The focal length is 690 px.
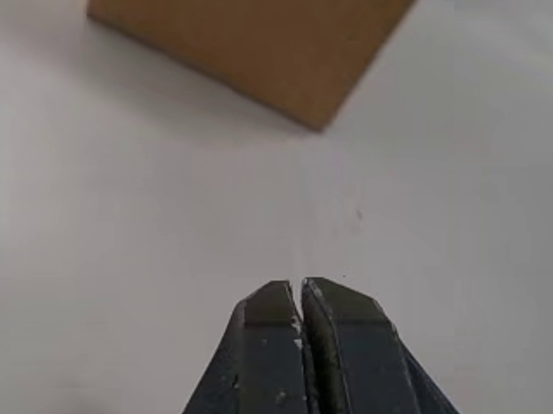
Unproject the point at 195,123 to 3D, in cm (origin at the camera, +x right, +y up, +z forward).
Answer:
(-2.0, 2.0, 16.6)

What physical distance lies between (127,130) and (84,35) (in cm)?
2.8

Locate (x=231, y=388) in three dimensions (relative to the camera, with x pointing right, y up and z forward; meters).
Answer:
(-0.005, -0.019, 0.071)

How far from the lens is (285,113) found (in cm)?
17.7

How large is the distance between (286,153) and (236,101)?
0.060 feet

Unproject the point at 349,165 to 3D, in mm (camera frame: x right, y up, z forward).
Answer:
(19, 11, 181)

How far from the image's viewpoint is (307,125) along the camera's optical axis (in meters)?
0.179

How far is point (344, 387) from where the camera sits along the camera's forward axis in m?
0.069

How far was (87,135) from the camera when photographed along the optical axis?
15.2cm

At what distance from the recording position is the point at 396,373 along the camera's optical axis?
70 mm

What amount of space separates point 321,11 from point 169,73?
0.137ft

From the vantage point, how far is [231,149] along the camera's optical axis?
0.548 feet

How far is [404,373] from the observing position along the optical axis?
0.231ft

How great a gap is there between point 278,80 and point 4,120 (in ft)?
0.212

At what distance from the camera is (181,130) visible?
0.536 ft

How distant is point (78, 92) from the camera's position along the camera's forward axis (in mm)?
157
